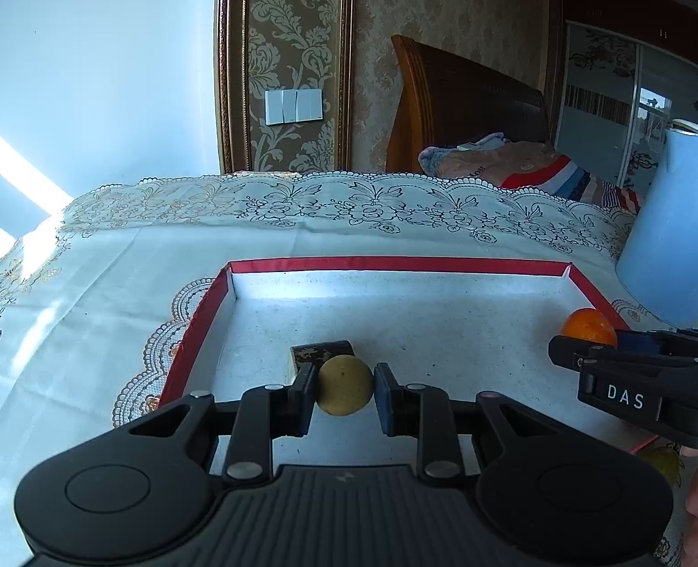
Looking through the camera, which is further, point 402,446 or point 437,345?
point 437,345

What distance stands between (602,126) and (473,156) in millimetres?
2722

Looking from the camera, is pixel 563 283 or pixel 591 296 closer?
pixel 591 296

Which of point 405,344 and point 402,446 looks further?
point 405,344

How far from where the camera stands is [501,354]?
22.6 centimetres

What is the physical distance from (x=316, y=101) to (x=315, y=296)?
29.34 inches

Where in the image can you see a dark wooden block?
(321,350)

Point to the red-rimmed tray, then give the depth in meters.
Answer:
[393,263], 0.267 meters

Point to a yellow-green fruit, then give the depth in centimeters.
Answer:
(344,384), 13.6 centimeters

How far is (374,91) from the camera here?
3.281ft

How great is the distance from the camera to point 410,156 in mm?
1104

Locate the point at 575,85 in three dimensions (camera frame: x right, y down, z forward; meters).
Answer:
(2.294, -2.012, 2.383)

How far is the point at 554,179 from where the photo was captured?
1.25 metres

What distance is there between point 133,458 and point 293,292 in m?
0.21

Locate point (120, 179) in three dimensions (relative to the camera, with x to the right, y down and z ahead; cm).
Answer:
(-53.1, -24.7, 62.7)

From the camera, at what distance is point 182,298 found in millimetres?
263

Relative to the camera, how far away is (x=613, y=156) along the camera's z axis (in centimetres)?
242.0

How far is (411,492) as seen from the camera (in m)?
0.05

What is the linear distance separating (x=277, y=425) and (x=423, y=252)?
0.908 feet

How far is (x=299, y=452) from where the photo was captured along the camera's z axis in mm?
162

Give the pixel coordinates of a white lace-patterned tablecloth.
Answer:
[303,215]
